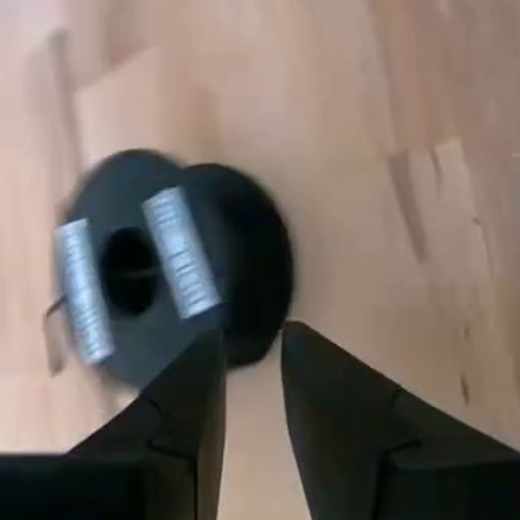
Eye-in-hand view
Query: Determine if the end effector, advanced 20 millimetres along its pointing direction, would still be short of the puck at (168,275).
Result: yes
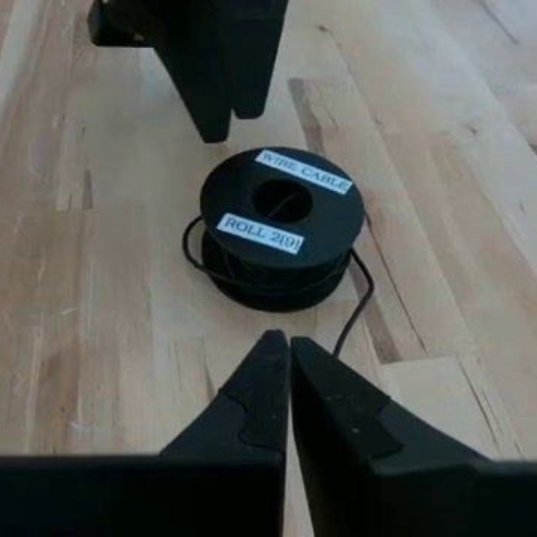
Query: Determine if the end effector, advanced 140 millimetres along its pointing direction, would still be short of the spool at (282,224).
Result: no
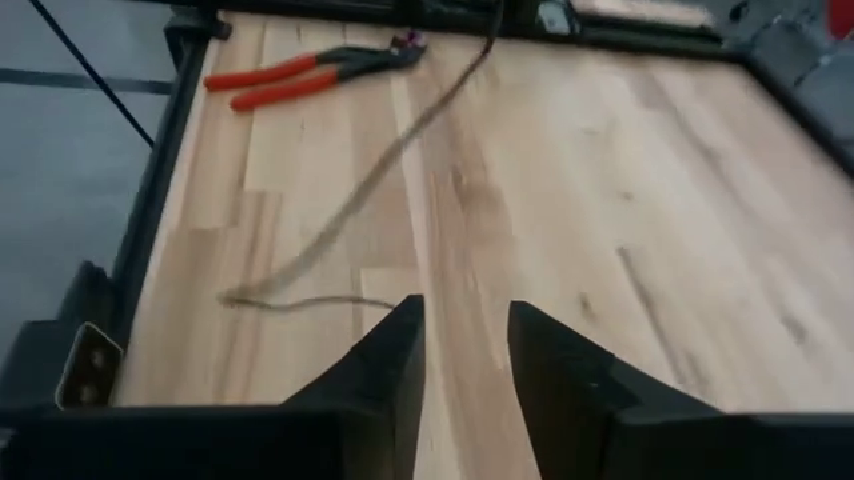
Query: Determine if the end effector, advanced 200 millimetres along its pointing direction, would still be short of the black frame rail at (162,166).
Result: yes
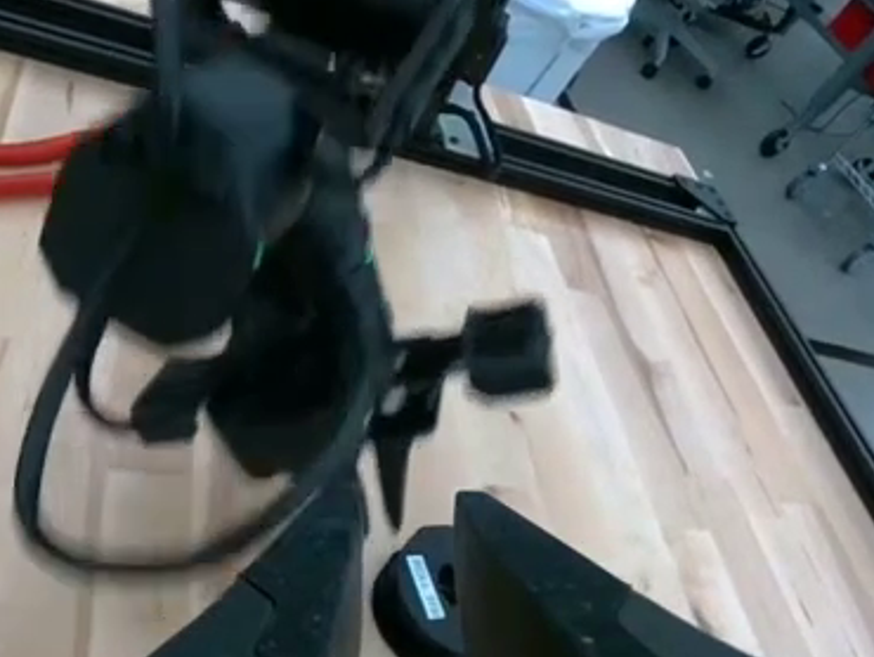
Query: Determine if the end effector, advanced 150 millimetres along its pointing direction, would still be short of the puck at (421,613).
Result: yes
